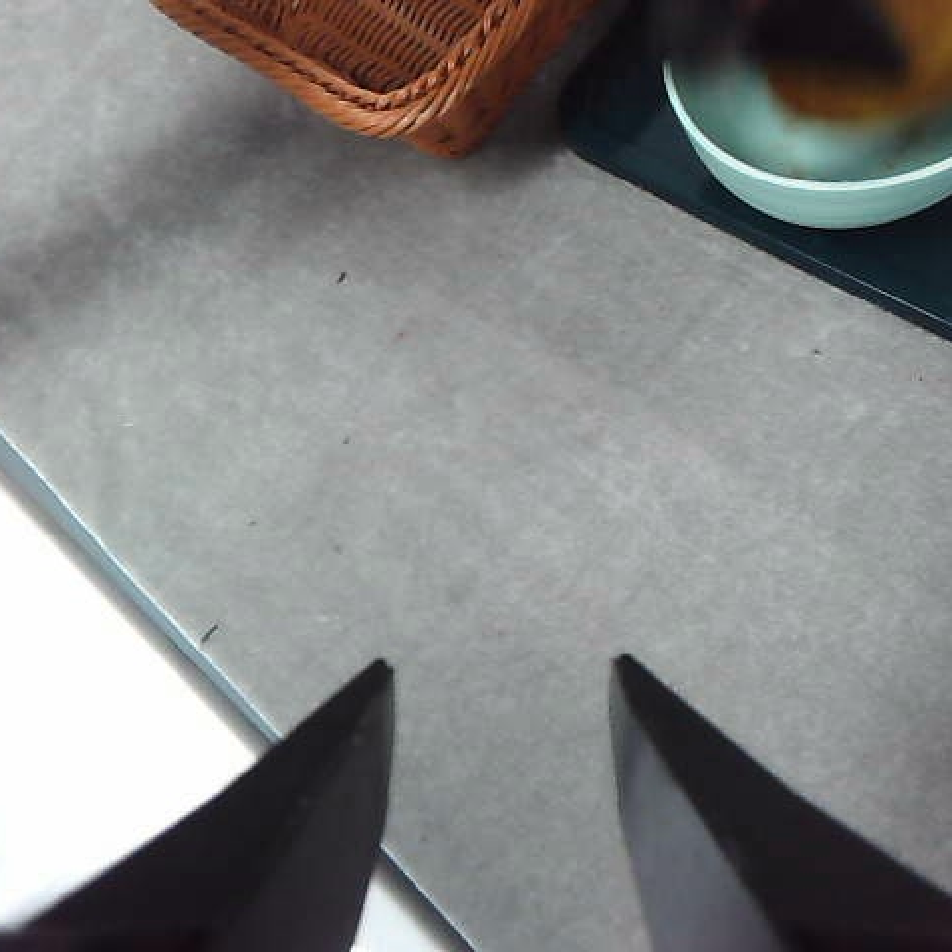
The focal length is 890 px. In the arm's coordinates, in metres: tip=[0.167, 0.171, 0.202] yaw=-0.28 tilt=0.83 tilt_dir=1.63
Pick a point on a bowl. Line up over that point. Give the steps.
Bowl: pixel (841, 187)
Going straight down, the gripper lands at: (693, 783)
Gap right in the image ≈ 0.065 m
Gap up in the image ≈ 0.162 m
Image right, in the arm's axes = (cos(yaw), sin(yaw)) = (cos(-0.28), sin(-0.28)) = (0.961, -0.276)
Image up, in the arm's axes = (-sin(yaw), cos(yaw)) = (0.276, 0.961)
Move = gap right * image right + gap up * image up = 0.065 * (0.961, -0.276) + 0.162 * (0.276, 0.961) = (0.107, 0.138) m
Goal = tip + move = (0.167, 0.171) + (0.107, 0.138) = (0.274, 0.309) m
Length of the move = sqrt(0.107^2 + 0.138^2) = 0.175 m
Lined up before the move (within 0.02 m)? 0.175 >= 0.02, so no
